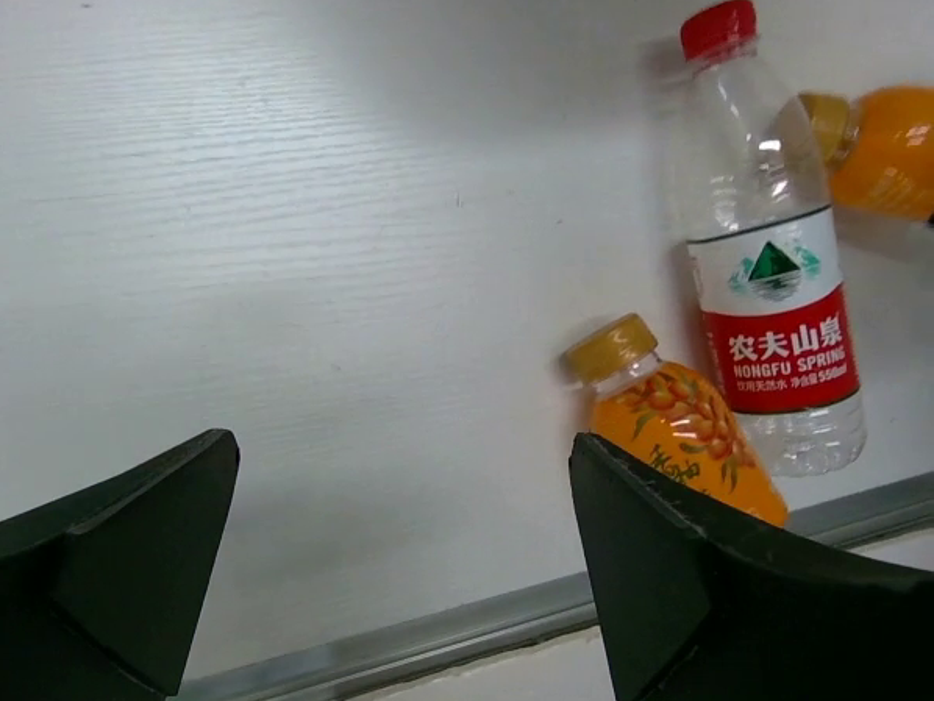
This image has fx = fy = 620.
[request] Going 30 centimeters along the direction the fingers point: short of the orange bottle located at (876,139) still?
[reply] No.
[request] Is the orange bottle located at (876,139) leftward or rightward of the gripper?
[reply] Right.
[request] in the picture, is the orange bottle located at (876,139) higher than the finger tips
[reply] Yes.
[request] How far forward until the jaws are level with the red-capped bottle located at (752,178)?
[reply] 16.5 centimeters.
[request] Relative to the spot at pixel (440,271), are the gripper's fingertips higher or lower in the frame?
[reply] Lower.
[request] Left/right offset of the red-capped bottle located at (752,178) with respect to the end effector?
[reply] Right: 15.5 centimeters.
